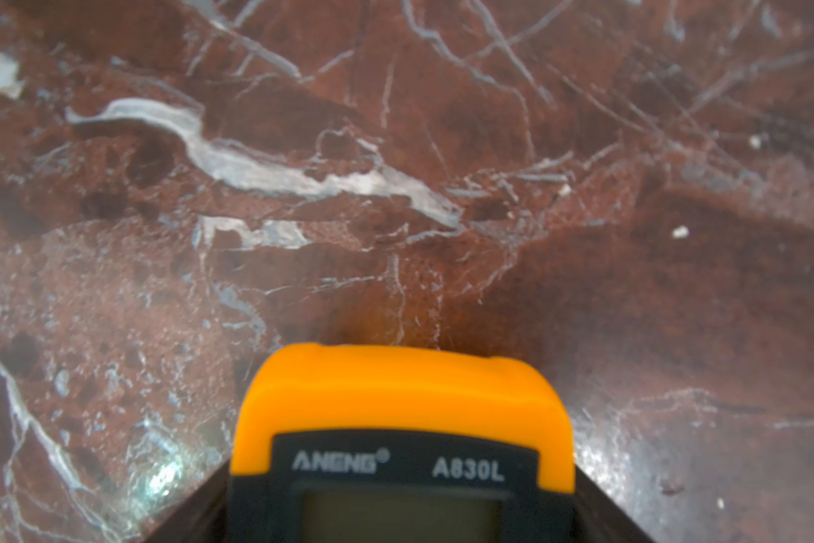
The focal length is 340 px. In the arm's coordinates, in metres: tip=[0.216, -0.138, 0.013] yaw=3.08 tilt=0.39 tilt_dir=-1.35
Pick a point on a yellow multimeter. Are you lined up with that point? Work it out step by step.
Yellow multimeter: at (402, 388)
Going straight down, the gripper lands at: (396, 460)
Offset right in the image ≈ 0.005 m
Offset up in the image ≈ 0.032 m
Image right, in the arm's axes = (cos(yaw), sin(yaw)) = (cos(3.08), sin(3.08)) = (-0.998, 0.062)
Image up, in the arm's axes = (-sin(yaw), cos(yaw)) = (-0.062, -0.998)
Move = offset right * image right + offset up * image up = 0.005 * (-0.998, 0.062) + 0.032 * (-0.062, -0.998) = (-0.007, -0.032) m
New position = tip + move = (0.216, -0.138) + (-0.007, -0.032) = (0.209, -0.170) m
Length of the move = sqrt((-0.007)^2 + (-0.032)^2) = 0.033 m
Lined up (within 0.02 m)? 0.033 >= 0.02, so no
